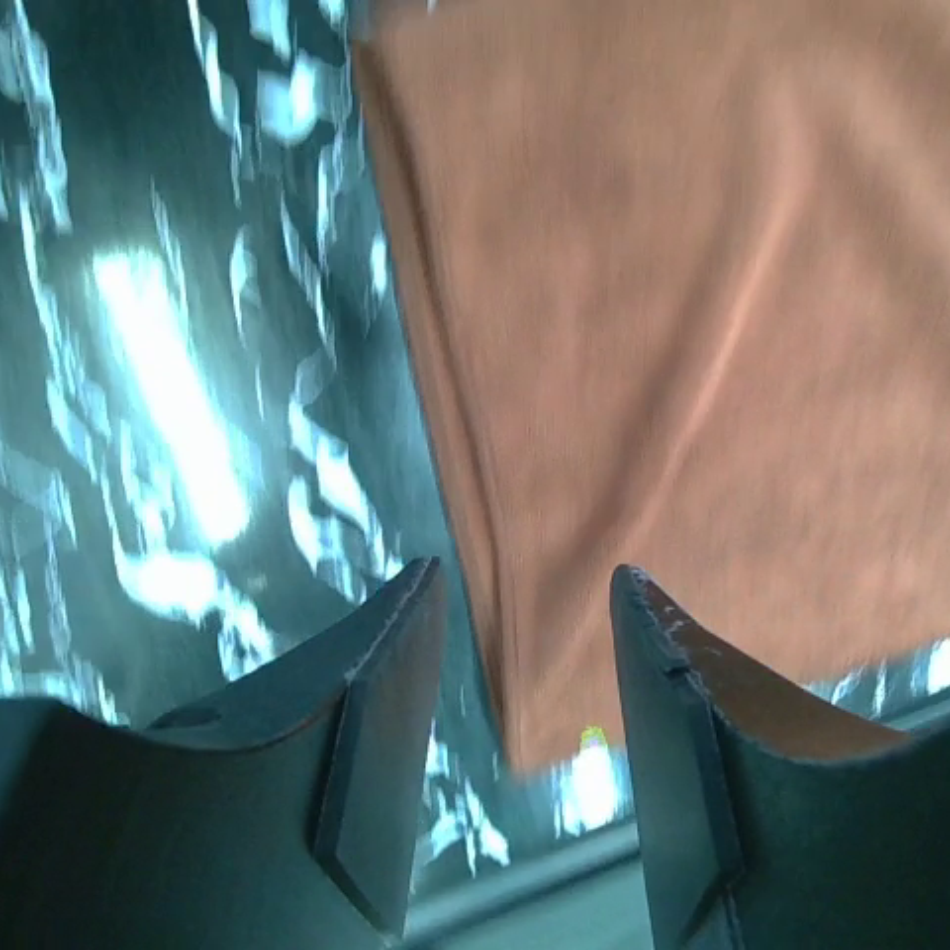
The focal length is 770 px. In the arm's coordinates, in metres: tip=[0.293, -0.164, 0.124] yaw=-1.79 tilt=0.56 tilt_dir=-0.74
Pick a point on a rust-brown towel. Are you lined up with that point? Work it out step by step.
Rust-brown towel: pixel (774, 278)
Going straight down, the gripper lands at: (427, 412)
Gap right in the picture ~ 0.121 m
Gap up in the picture ~ 0.040 m
Picture right, in the arm's axes = (cos(yaw), sin(yaw)) = (cos(-1.79), sin(-1.79)) = (-0.217, -0.976)
Picture up, in the arm's axes = (-sin(yaw), cos(yaw)) = (0.976, -0.217)
Move = gap right * picture right + gap up * picture up = 0.121 * (-0.217, -0.976) + 0.040 * (0.976, -0.217) = (0.013, -0.127) m
Target = tip + move = (0.293, -0.164) + (0.013, -0.127) = (0.306, -0.291) m
Length of the move = sqrt(0.013**2 + (-0.127)**2) = 0.128 m
Lined up (within 0.02 m)? 0.128 >= 0.02, so no
